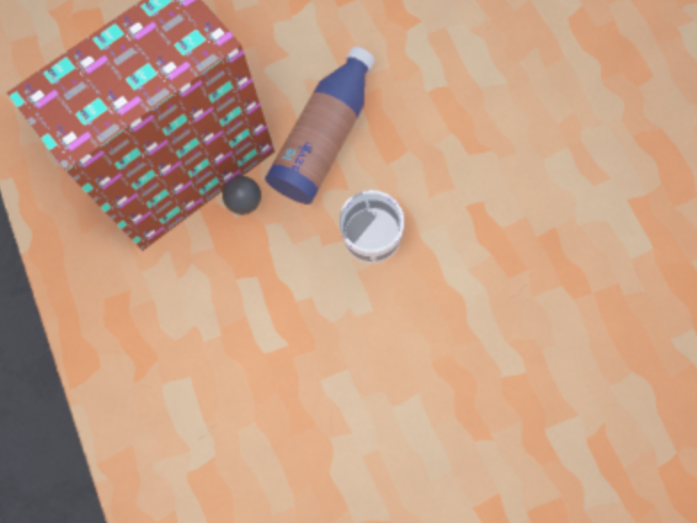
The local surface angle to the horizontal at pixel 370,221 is 0°.
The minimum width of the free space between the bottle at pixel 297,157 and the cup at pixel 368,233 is 3.8 cm.
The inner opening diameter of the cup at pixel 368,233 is 6.2 cm.
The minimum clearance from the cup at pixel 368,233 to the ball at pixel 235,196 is 9.3 cm.
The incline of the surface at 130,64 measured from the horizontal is 0°.
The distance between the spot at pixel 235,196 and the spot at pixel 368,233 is 14.9 cm.
